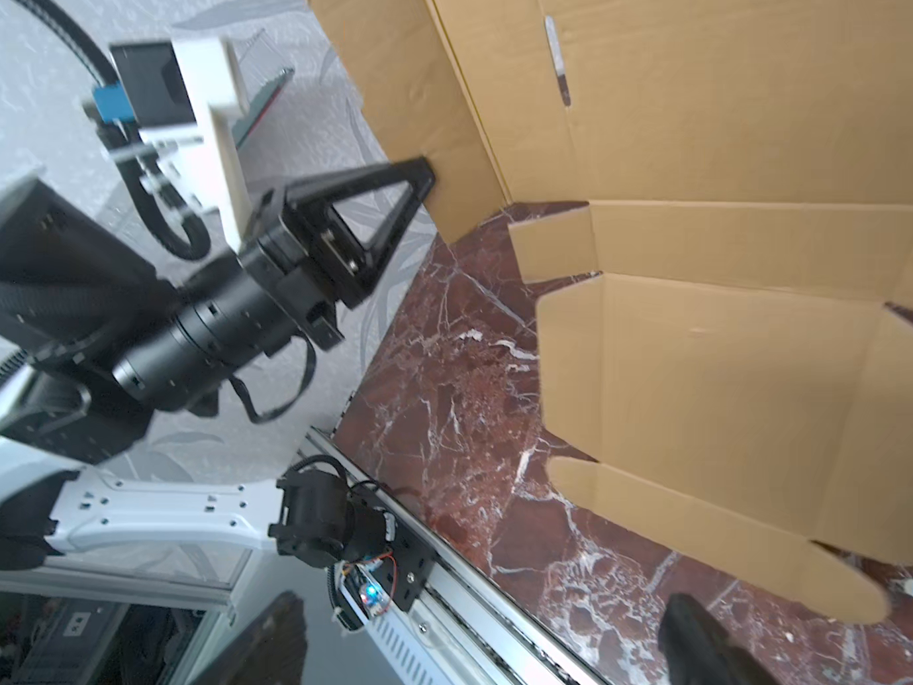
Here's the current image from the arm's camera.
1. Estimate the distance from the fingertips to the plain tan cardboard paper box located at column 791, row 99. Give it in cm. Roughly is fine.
20 cm.
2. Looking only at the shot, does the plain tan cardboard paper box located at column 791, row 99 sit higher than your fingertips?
Yes.
